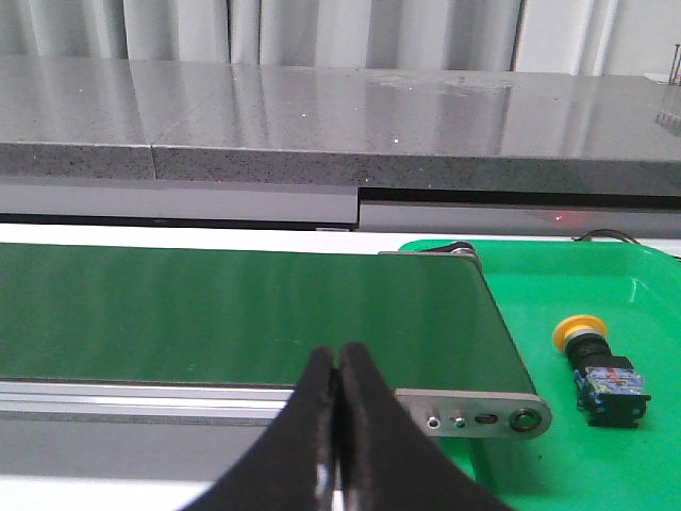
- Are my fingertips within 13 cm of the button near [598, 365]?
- No
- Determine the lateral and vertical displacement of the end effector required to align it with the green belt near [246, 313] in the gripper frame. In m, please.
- Move the gripper 0.061 m left and 0.086 m down.
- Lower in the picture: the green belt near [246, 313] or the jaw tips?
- The jaw tips are lower in the picture.
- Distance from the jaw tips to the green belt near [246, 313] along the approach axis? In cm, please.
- 19.4 cm along the approach axis.
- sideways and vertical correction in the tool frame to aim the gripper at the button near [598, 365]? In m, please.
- To line the gripper up with the button near [598, 365] in its own frame, it should move 0.167 m right and 0.126 m down.
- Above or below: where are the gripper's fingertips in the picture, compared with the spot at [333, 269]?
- In the picture, the gripper's fingertips are below the spot at [333, 269].
